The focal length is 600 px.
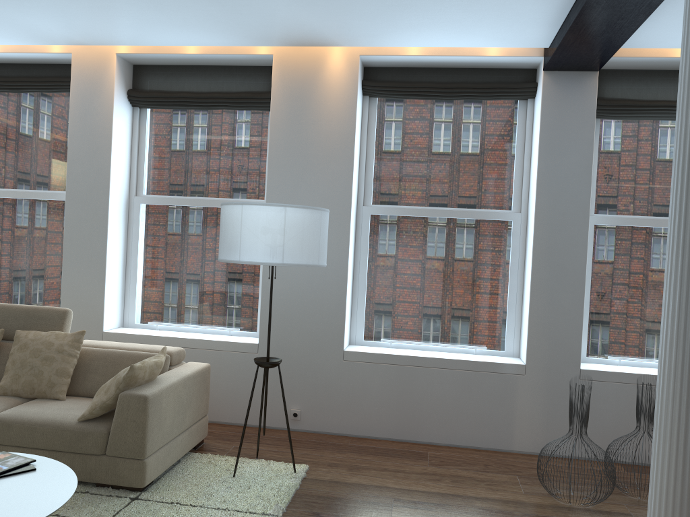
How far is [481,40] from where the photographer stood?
4209 millimetres

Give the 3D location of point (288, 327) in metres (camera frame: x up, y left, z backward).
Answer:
(-0.55, 0.45, -4.78)

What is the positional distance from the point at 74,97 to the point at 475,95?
3333mm

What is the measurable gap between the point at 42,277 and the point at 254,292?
2.01 meters

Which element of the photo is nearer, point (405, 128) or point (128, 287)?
point (405, 128)

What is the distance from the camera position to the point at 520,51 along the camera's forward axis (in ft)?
14.8

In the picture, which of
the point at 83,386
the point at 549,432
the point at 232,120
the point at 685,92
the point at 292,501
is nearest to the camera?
the point at 685,92

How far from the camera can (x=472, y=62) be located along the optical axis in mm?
4692

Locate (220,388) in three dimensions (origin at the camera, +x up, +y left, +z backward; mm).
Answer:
(-1062, 1018, -4868)

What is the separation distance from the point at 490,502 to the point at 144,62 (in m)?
4.41

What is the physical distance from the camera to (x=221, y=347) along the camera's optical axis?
16.0 ft

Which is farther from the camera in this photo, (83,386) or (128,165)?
(128,165)

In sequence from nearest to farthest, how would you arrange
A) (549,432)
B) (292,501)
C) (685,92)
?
(685,92), (292,501), (549,432)

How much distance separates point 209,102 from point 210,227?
3.49 ft

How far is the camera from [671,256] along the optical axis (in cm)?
218

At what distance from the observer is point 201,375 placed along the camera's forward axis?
13.8 ft

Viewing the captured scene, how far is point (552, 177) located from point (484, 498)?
234cm

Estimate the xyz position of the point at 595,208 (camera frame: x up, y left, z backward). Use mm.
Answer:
(403, -2007, -4792)

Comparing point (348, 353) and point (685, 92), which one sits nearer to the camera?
point (685, 92)

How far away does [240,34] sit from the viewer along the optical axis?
435 cm

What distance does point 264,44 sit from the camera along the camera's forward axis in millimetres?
4542

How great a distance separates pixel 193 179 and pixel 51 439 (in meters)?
2.54

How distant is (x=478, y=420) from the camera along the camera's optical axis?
15.0 ft
